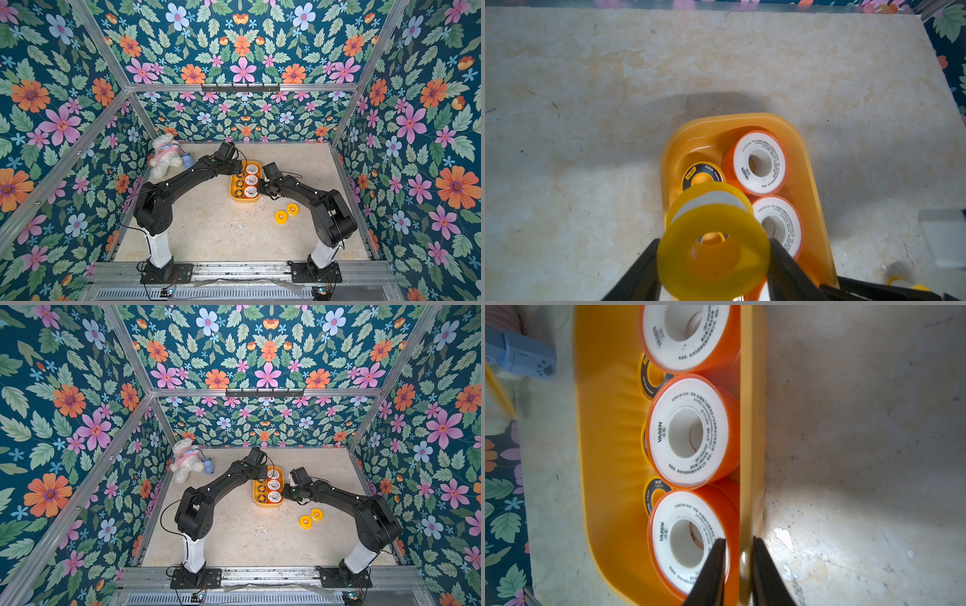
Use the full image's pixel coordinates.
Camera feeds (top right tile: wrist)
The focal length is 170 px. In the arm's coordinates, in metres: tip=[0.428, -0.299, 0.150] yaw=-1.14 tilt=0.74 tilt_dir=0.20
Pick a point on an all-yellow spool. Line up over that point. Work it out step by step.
All-yellow spool: at (677, 250)
Where the gripper would land: (718, 246)
Error right in the picture ≈ -0.022 m
Error up in the picture ≈ 0.004 m
Picture right, in the arm's axes = (cos(yaw), sin(yaw)) = (cos(-1.14), sin(-1.14)) = (0.418, -0.909)
Picture up, in the arm's axes = (-sin(yaw), cos(yaw)) = (0.909, 0.418)
Move = error right × picture right + error up × picture up = -0.022 × (0.418, -0.909) + 0.004 × (0.909, 0.418) = (-0.006, 0.022) m
Target = tip + move = (0.428, -0.299) + (-0.006, 0.022) = (0.422, -0.277) m
Distance to move = √((-0.006)² + 0.022²) = 0.023 m
Already lined up (within 0.02 m)? 0.023 ≥ 0.02, so no
